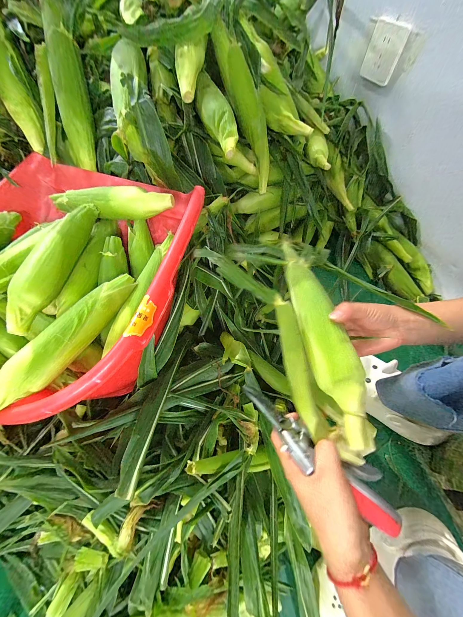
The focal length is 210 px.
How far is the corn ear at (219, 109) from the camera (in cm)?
39.6
